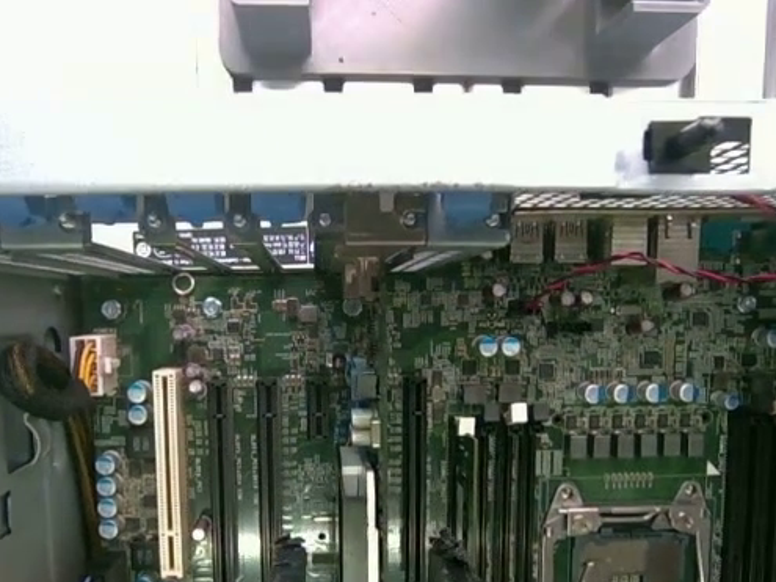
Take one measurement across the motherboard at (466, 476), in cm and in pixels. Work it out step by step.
Actual size: about 27.3 cm
Opposite edges: (100, 526), (728, 442)
Size in pixels = sqrt((728 - 100)^2 + (526 - 442)^2) = 634 px
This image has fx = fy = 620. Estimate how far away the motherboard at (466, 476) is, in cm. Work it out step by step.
Depth = focal length * actual size / size in pixels = 620 * 27.3 / 634 = 26.7 cm
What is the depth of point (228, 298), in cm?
25.7
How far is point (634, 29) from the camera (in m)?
0.244
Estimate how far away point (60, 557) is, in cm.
24.2
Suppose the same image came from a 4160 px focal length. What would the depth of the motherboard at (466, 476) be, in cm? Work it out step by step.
Depth = focal length * actual size / size in pixels = 4160 * 27.3 / 634 = 179.1 cm
